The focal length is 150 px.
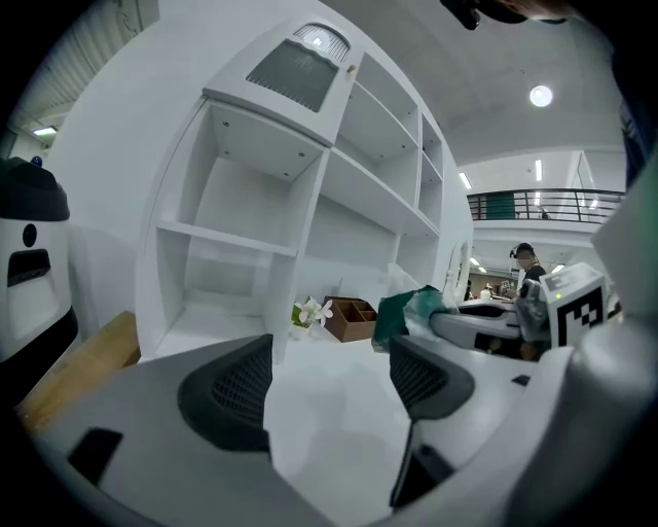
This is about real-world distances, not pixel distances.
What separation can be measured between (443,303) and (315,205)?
280mm

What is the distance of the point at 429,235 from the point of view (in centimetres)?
72.0

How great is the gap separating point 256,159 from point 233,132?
110 millimetres

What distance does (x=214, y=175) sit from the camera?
405 mm

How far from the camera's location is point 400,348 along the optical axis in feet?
0.232

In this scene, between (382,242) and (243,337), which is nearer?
(243,337)

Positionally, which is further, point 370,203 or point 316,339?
point 370,203

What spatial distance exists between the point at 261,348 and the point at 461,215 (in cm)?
211.1

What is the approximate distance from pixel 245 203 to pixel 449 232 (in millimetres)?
1597

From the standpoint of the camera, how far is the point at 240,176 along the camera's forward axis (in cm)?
45.0

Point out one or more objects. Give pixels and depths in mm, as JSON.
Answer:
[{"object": "pack", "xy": [404, 312], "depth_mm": 171}]

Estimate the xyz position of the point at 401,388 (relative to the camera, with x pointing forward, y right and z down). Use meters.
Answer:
(0.062, 0.036, 0.064)

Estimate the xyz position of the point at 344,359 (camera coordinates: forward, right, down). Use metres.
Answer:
(0.374, 0.037, 0.258)

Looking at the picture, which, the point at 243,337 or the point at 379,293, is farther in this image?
the point at 379,293

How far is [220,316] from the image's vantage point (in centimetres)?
39.6

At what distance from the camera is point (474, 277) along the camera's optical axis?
3527mm

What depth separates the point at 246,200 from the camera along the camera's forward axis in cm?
47.6

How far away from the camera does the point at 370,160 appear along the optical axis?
0.687 metres
